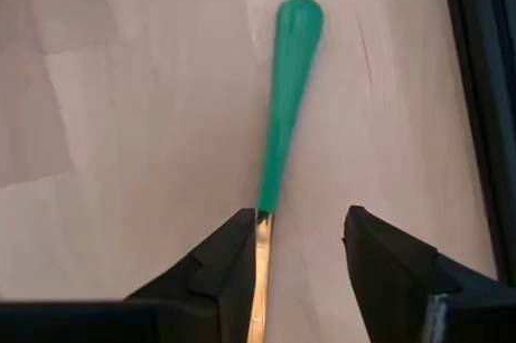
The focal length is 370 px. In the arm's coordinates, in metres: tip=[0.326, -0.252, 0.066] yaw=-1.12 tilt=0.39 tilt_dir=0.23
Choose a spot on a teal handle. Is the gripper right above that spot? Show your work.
Teal handle: at (300, 18)
Where the gripper would land: (274, 207)
Gap right in the picture ≈ 0.011 m
Gap up in the picture ≈ 0.092 m
Picture right, in the arm's axes = (cos(yaw), sin(yaw)) = (cos(-1.12), sin(-1.12)) = (0.436, -0.900)
Picture up, in the arm's axes = (-sin(yaw), cos(yaw)) = (0.900, 0.436)
Move = gap right × picture right + gap up × picture up = 0.011 × (0.436, -0.900) + 0.092 × (0.900, 0.436) = (0.088, 0.030) m
Goal = tip + move = (0.326, -0.252) + (0.088, 0.030) = (0.414, -0.222) m
Length of the move = √(0.088² + 0.030²) = 0.093 m
Lined up (within 0.02 m)? 0.093 ≥ 0.02, so no
